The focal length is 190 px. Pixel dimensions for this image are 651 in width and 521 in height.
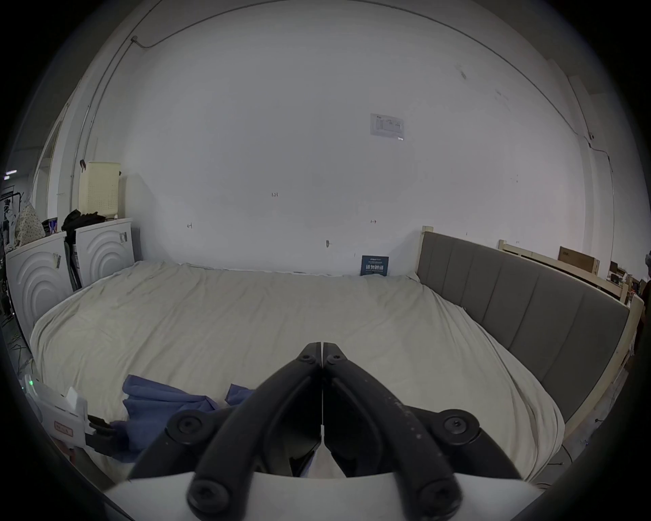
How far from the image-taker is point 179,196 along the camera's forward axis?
1.07 meters

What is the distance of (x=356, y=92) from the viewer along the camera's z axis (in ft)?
3.04

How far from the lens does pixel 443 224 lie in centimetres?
115.4

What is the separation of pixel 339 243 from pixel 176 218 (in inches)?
46.71

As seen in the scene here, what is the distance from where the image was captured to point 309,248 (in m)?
1.18

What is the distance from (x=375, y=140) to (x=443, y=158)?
50.5cm

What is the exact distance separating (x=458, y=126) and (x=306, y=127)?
44.26 inches

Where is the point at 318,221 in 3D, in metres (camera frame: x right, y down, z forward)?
(-0.041, -0.239, 1.141)

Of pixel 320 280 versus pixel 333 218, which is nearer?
pixel 320 280

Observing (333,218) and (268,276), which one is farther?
(333,218)

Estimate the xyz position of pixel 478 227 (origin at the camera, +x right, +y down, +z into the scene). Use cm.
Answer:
(117.7, -25.5, 116.0)

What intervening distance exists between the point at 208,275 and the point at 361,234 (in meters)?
0.93

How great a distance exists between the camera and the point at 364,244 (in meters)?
1.18

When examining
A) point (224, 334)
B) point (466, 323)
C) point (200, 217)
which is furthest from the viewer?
point (200, 217)

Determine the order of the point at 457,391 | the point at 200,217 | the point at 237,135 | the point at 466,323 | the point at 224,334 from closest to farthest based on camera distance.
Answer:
the point at 457,391, the point at 224,334, the point at 466,323, the point at 237,135, the point at 200,217

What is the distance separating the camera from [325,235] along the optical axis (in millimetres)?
1162

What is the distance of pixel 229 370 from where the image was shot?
1.226 feet

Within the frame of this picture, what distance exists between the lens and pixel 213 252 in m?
1.17

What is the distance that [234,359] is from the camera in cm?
41.2

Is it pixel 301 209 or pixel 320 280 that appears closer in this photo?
pixel 320 280

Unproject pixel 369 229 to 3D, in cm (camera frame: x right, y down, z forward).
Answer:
(27.0, -19.4, 115.8)

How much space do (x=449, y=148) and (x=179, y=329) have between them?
1.76m

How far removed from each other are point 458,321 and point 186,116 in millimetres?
2017
